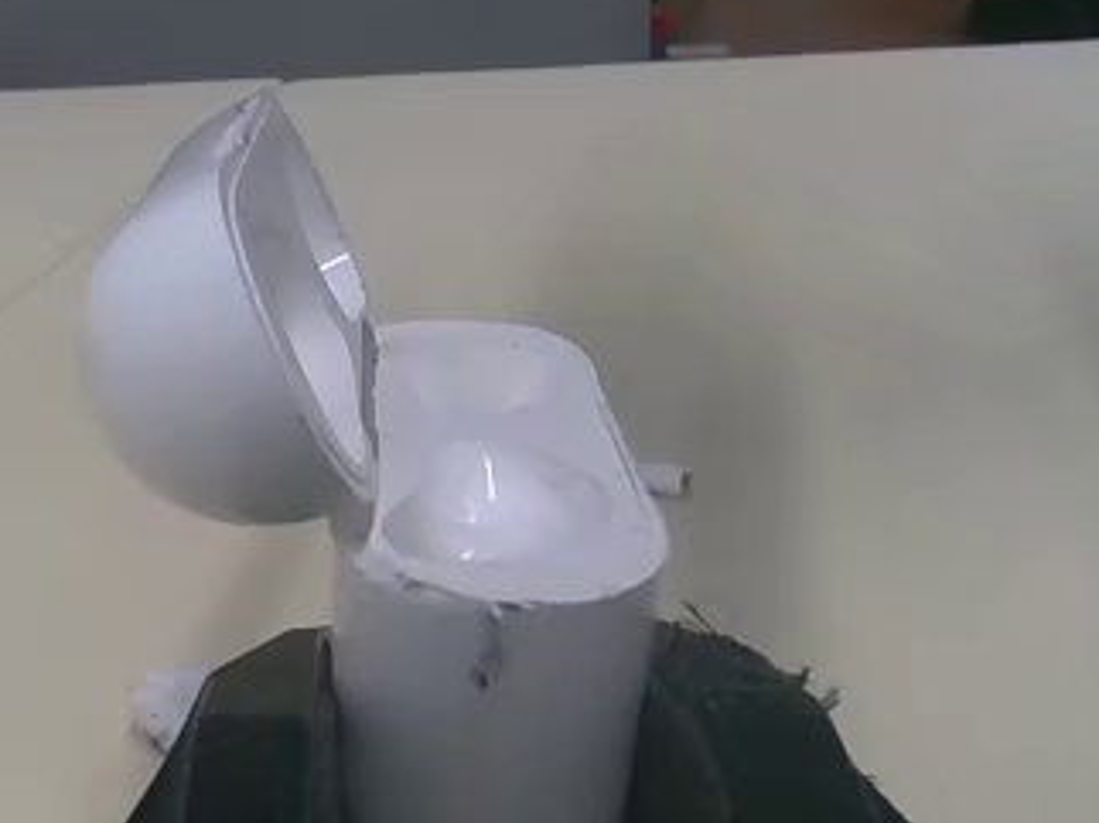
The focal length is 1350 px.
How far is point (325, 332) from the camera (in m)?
0.090
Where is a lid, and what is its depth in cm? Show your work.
Pixel: (223, 302)
Edge pixels: (166, 165), (285, 521)
Size in the image = sqrt((285 - 166)**2 + (521 - 165)**2) = 375 px
Real size ~ 2.4 cm
Depth = focal length * real size / size in the image = 1350 * 2.4 / 375 = 8.6 cm
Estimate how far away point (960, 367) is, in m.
0.313
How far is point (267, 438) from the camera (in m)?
0.083
